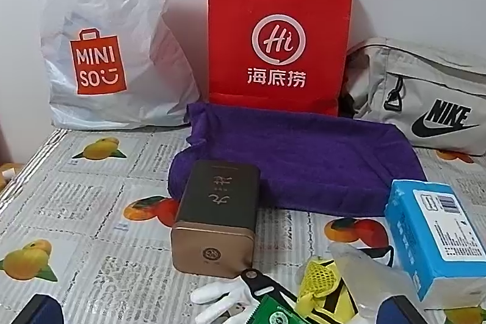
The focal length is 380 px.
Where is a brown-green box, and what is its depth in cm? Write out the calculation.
Pixel: (215, 219)
Edge pixels: (176, 215), (256, 222)
Apparent span = sqrt((256 - 176)^2 + (222 - 215)^2) = 80 px
True span ≈ 7.8 cm
Depth = focal length * true span / apparent span = 380 * 7.8 / 80 = 37.0 cm
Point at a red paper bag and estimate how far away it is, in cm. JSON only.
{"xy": [279, 36], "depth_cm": 55.4}
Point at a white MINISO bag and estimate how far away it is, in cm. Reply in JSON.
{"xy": [105, 36], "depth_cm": 48.9}
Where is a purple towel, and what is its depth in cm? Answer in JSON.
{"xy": [307, 158], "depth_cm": 55.8}
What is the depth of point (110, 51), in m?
0.501
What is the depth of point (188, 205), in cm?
37.2
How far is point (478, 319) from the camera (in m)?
0.323
